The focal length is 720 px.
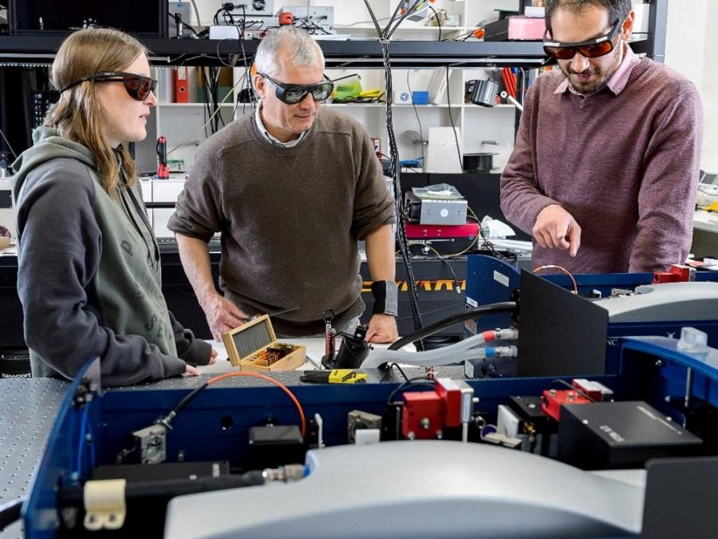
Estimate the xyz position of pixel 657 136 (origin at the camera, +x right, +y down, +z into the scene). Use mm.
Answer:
(681, -302, 1653)

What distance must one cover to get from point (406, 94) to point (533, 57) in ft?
8.85

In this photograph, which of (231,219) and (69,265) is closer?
(69,265)

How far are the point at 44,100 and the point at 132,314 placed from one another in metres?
2.45

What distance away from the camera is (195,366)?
1735mm

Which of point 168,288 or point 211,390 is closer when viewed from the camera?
point 211,390

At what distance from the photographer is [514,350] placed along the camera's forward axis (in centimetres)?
134

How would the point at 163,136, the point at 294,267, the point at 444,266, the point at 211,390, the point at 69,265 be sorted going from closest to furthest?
the point at 211,390
the point at 69,265
the point at 294,267
the point at 444,266
the point at 163,136

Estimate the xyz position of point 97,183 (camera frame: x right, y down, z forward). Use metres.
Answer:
(-0.49, -0.16, 1.36)

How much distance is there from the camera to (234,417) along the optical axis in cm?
85

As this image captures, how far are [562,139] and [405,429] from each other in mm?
1213

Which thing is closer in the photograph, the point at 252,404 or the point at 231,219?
the point at 252,404

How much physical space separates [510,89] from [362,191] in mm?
2924

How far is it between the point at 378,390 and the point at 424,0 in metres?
1.44

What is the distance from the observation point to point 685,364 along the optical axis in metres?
0.84

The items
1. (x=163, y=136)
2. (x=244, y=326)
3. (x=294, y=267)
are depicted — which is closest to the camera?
(x=244, y=326)

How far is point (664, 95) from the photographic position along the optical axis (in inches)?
65.3

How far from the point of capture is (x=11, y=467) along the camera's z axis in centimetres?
106

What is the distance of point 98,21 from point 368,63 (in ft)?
3.58

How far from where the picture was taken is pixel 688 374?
0.84 metres

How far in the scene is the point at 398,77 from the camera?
5531mm

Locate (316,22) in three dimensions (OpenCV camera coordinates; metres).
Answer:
(-0.17, -1.00, 2.94)

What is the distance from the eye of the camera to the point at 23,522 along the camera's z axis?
537mm
